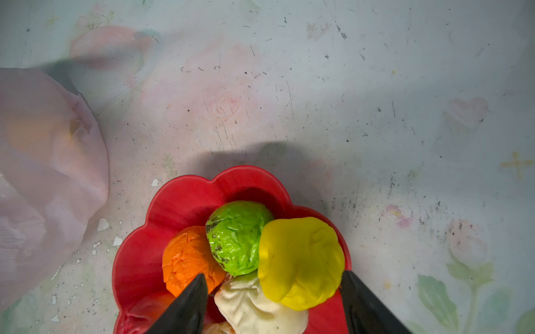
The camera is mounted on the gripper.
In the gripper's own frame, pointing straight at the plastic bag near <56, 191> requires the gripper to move down.
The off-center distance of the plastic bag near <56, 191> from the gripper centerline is 10 inches to the left.
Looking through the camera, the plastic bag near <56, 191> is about 8 inches away.
